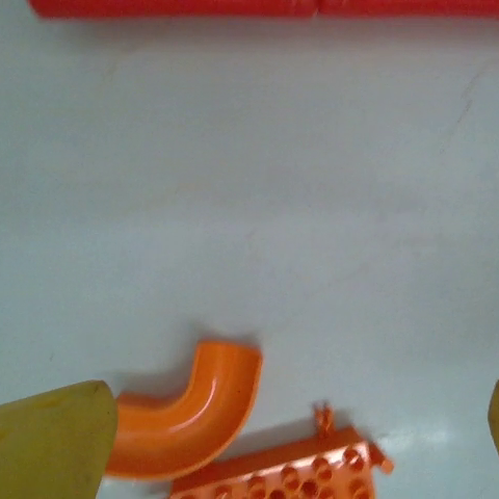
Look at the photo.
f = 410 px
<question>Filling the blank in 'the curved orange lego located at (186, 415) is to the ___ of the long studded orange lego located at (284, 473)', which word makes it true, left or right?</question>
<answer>left</answer>
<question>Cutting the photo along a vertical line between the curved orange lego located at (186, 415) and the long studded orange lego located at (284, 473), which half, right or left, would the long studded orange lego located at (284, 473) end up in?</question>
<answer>right</answer>
